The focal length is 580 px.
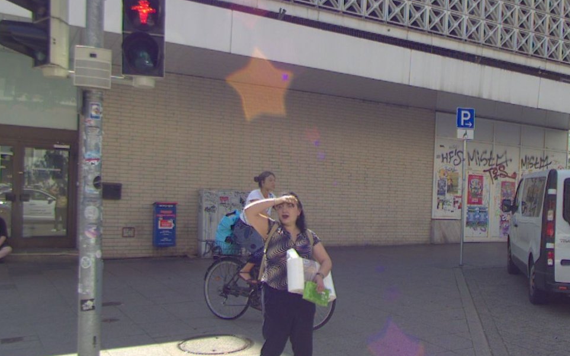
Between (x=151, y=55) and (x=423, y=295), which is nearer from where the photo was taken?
(x=151, y=55)

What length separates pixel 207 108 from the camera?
44.4 feet

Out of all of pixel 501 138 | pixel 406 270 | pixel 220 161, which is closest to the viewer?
pixel 406 270

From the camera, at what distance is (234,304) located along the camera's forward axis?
7023 millimetres

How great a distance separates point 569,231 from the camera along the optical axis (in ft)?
24.2

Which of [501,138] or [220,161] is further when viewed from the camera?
[501,138]

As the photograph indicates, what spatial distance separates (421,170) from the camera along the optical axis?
52.5ft

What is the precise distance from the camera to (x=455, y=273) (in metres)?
10.4

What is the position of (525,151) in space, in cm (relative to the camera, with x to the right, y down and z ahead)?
(755, -83, 1766)

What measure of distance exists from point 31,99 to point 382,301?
8545 millimetres

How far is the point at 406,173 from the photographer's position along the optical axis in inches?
623

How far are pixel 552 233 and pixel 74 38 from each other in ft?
20.5

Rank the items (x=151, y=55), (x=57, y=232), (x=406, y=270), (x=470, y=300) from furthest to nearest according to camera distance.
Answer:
(x=57, y=232), (x=406, y=270), (x=470, y=300), (x=151, y=55)

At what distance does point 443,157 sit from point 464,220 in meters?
1.92

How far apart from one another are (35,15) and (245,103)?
10.3 meters

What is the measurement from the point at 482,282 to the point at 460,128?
3801 mm

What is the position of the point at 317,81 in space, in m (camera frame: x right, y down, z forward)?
(0.80, -2.16, 13.77)

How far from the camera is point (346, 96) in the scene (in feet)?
49.3

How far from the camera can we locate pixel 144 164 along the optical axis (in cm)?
1296

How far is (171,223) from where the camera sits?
42.9 feet

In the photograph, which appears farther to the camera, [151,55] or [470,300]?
[470,300]

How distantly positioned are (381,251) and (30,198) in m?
8.27

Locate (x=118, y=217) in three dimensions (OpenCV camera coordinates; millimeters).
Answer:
(-3456, 814, 12690)
